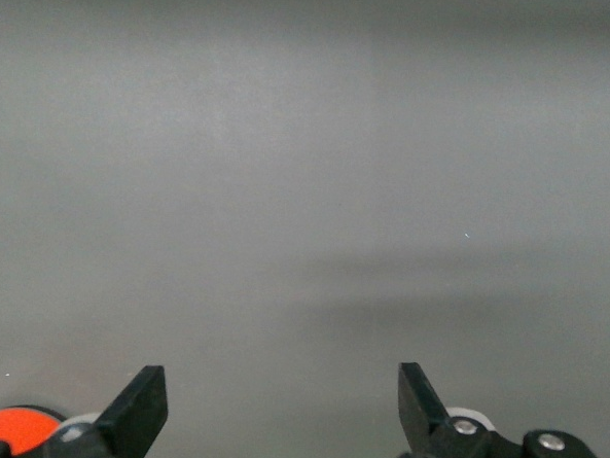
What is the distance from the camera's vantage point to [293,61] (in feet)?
1.760

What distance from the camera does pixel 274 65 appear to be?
0.537 meters

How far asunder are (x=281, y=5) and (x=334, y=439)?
0.642 meters

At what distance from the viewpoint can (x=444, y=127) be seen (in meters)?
0.552

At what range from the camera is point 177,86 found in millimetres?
540

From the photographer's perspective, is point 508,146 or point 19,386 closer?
point 508,146

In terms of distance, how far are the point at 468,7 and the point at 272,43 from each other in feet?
0.867

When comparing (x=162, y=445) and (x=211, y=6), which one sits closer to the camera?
(x=211, y=6)

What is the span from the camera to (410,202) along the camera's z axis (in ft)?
1.862

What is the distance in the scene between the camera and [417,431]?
12.5 centimetres

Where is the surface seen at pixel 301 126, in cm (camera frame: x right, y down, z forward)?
(-0.4, -14.1, 55.0)

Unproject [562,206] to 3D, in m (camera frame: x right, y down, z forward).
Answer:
(0.374, -0.033, 0.572)

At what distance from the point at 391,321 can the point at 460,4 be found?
447mm

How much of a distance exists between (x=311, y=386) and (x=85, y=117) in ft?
1.656

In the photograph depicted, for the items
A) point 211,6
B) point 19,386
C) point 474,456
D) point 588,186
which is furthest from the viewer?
point 19,386

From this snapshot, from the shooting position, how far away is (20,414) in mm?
596

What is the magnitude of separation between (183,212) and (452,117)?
39.7 cm

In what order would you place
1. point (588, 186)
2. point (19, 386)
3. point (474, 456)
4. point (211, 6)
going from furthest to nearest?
point (19, 386)
point (588, 186)
point (211, 6)
point (474, 456)

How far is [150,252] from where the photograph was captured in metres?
0.575

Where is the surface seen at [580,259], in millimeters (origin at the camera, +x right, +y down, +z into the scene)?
(412, 46, 585)

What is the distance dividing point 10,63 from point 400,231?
573mm

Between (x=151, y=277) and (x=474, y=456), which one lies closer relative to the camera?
(x=474, y=456)

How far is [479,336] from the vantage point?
23.67 inches
